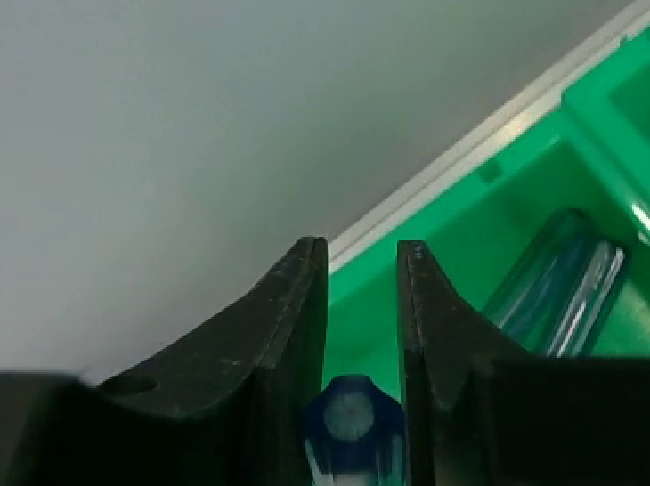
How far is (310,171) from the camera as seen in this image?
0.30m

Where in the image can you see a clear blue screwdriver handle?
(353,463)

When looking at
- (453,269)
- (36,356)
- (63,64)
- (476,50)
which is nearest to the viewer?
(63,64)

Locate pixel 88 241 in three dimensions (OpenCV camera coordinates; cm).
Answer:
(-8.6, -0.1, 26.3)

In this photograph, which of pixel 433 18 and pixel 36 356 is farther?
pixel 36 356

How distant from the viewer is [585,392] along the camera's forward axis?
33 millimetres

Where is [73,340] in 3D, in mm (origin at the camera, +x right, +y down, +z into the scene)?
(-107, 41, 314)

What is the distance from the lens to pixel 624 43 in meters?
0.20

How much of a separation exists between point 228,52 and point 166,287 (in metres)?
0.13

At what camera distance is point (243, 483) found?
0.08m

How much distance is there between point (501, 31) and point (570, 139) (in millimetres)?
96

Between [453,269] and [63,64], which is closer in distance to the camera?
[63,64]

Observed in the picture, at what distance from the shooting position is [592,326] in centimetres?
24.7

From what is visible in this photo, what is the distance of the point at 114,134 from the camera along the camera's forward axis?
224 millimetres

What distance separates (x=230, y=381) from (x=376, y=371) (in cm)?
21.0

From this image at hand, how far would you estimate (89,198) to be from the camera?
9.59 inches

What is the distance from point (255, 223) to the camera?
0.31m

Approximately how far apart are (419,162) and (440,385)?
0.27m
